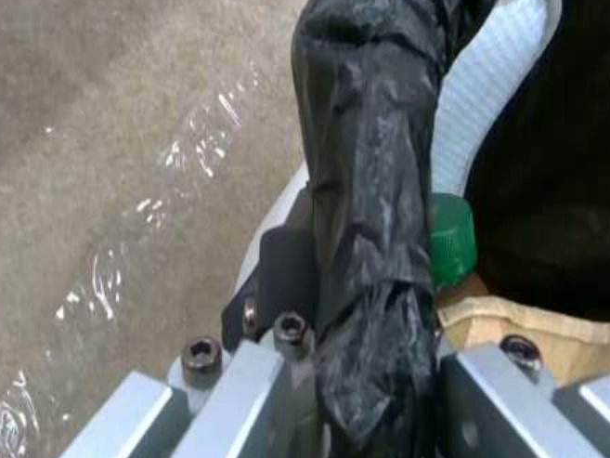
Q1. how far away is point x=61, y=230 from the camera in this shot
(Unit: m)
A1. 0.378 m.

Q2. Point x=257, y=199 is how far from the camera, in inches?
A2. 17.6 in.

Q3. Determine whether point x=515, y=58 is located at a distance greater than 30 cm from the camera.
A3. No.

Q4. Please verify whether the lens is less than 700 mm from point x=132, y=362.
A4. Yes.

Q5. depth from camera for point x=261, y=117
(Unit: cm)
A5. 47.3 cm.

